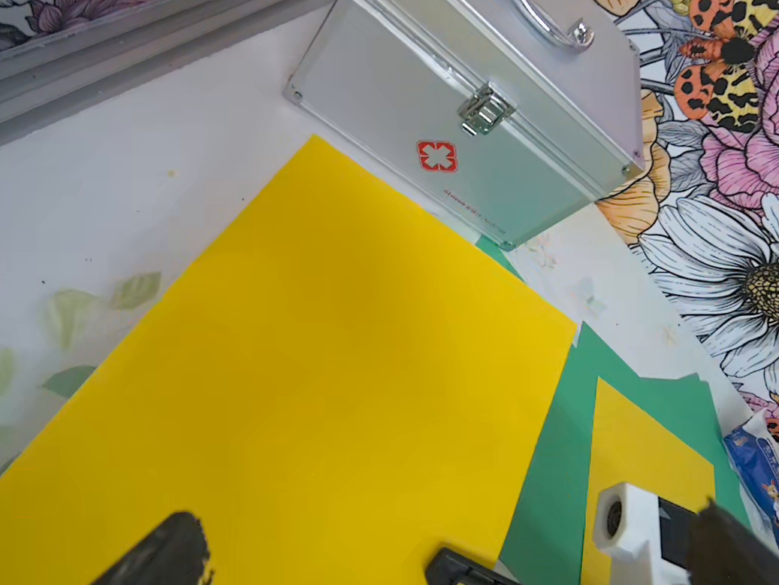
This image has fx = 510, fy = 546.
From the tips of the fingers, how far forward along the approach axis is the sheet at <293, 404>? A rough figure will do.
12 centimeters.

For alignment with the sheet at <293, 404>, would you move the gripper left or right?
Left.

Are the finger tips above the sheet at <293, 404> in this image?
No.

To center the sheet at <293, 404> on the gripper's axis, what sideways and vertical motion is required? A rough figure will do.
Left: 8 centimeters and down: 8 centimeters.

